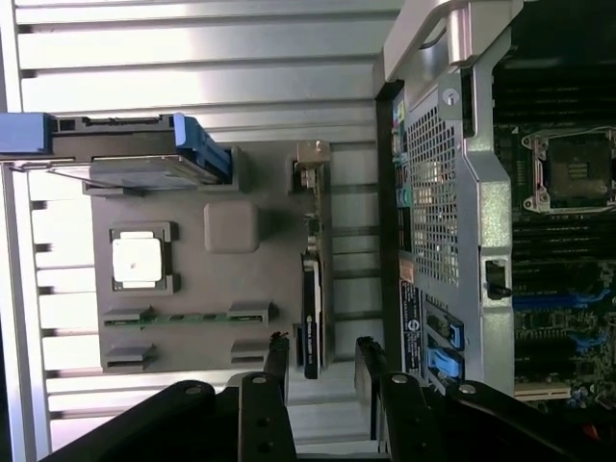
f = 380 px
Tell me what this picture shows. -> A black gripper hovers over a grey fixture holding computer parts on a ribbed metal surface, beside an open computer chassis with a circuit board inside.
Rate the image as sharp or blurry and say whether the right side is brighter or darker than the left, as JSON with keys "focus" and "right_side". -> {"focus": "slightly blurry", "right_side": "darker"}
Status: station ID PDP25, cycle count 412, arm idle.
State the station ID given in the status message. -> The station ID is PDP25.
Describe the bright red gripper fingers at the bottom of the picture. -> The gripper fingers are black, not red.
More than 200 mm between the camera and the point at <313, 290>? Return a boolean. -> True
